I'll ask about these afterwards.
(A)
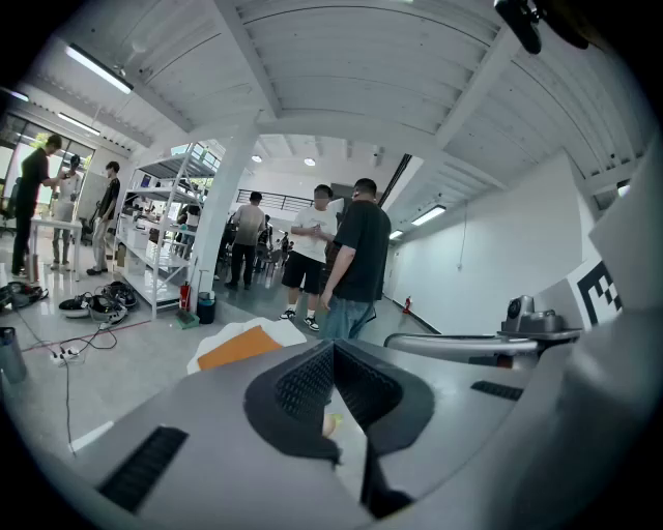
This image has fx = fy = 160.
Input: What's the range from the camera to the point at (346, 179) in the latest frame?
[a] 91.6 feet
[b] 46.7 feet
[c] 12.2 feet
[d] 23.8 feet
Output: [d]
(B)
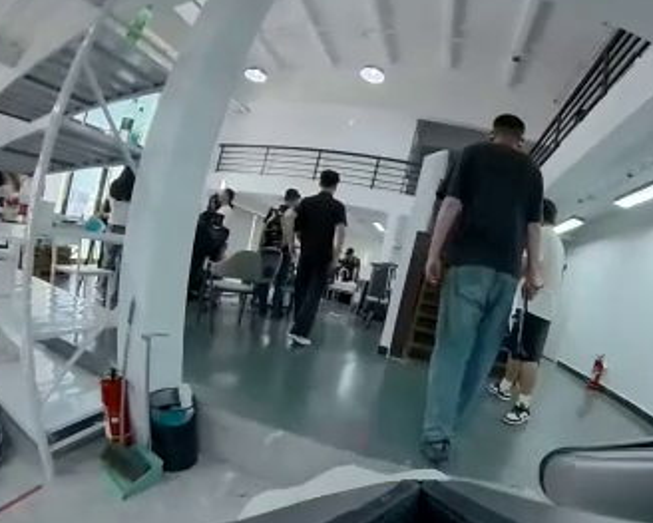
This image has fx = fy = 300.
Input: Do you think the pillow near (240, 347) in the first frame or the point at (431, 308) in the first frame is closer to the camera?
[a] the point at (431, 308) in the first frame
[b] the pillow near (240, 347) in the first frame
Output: [b]
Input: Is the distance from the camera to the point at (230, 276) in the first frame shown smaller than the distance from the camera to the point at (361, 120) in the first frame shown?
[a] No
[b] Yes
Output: [a]
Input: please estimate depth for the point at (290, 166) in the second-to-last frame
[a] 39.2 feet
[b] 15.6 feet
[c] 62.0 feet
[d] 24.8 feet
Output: [d]
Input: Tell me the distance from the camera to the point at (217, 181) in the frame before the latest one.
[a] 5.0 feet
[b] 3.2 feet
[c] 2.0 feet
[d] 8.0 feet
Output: [a]
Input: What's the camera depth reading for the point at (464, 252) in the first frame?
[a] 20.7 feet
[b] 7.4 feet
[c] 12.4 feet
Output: [b]
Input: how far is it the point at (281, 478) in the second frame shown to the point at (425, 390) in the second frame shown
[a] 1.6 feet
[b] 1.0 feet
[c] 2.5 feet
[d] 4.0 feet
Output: [d]
